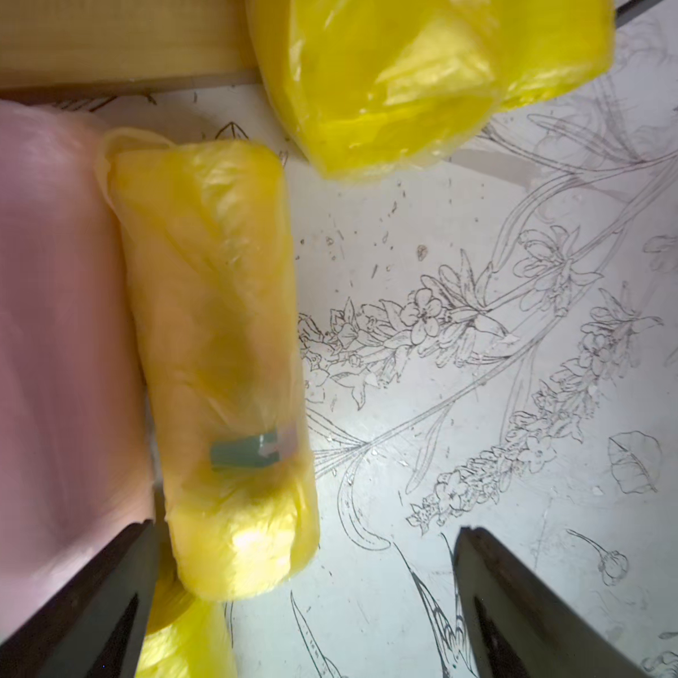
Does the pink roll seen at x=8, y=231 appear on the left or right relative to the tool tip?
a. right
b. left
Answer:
b. left
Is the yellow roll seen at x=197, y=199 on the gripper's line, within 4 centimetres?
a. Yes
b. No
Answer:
b. No
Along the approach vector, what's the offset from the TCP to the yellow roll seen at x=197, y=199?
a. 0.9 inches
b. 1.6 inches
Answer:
b. 1.6 inches
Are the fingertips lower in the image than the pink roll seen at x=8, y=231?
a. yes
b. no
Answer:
a. yes
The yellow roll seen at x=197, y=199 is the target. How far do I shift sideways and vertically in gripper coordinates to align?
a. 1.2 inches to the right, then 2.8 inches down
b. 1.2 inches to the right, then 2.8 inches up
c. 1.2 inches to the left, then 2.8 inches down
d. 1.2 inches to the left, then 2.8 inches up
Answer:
d. 1.2 inches to the left, then 2.8 inches up
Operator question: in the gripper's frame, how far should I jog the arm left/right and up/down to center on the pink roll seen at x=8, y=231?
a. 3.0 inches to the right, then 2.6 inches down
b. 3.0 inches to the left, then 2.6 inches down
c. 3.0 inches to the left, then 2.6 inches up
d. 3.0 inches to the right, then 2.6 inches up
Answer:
c. 3.0 inches to the left, then 2.6 inches up
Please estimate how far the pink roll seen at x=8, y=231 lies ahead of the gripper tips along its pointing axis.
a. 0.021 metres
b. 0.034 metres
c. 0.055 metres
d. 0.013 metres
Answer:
b. 0.034 metres
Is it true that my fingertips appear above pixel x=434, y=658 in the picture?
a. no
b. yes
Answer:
b. yes
